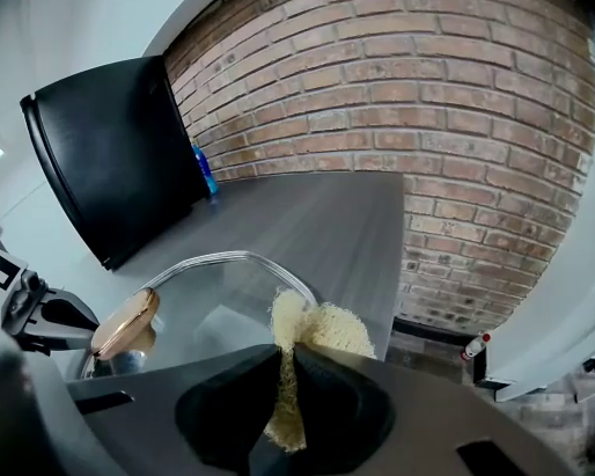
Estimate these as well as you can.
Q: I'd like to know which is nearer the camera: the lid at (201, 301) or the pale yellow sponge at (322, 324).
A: The pale yellow sponge.
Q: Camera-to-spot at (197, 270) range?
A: Approx. 9.4 in.
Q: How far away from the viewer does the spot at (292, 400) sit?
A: Approx. 3.4 in.
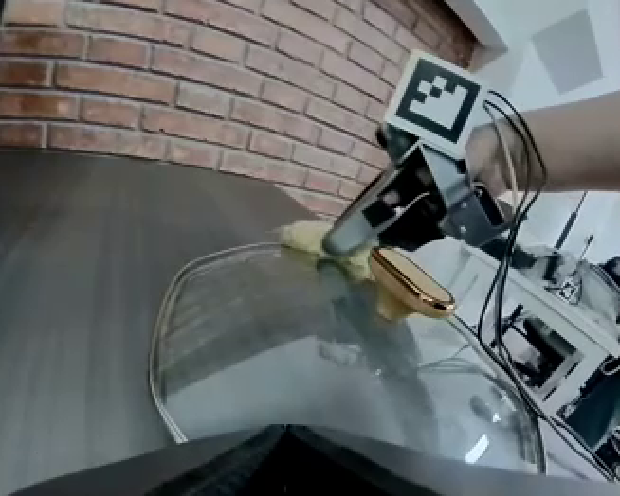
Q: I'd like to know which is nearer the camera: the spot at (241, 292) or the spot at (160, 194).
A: The spot at (241, 292).
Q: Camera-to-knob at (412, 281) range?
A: Approx. 6.8 in.
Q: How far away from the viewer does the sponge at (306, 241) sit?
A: Approx. 11.3 in.
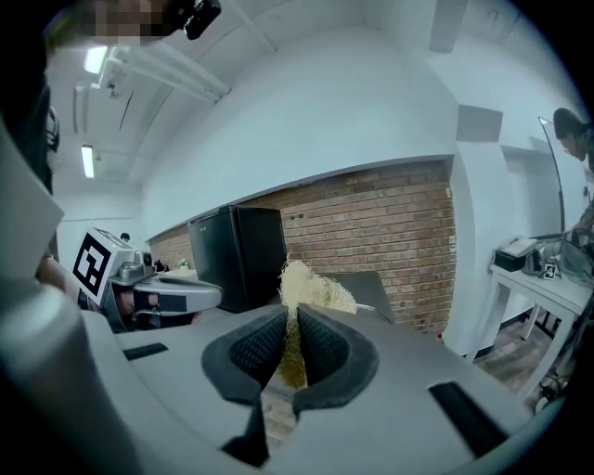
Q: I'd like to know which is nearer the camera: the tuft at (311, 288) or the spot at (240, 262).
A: The tuft at (311, 288).
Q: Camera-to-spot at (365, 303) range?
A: Approx. 20.6 in.
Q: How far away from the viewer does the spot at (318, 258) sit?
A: Approx. 39.5 in.
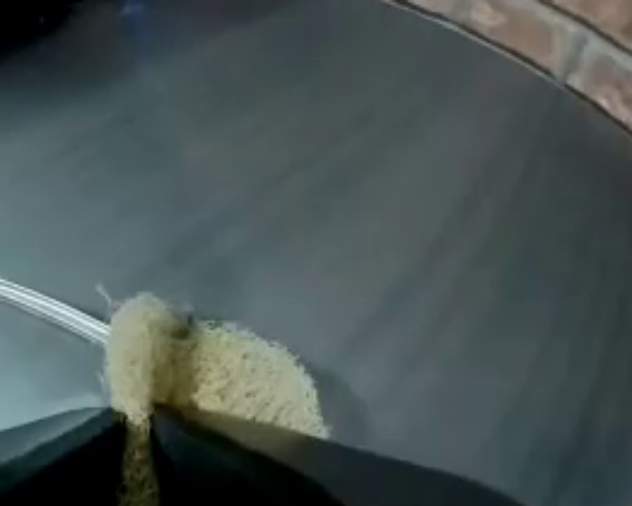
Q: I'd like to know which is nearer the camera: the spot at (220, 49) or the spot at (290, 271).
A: The spot at (290, 271).
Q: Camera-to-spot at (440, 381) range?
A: Approx. 6.3 in.
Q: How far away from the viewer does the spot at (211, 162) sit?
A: Approx. 7.8 in.
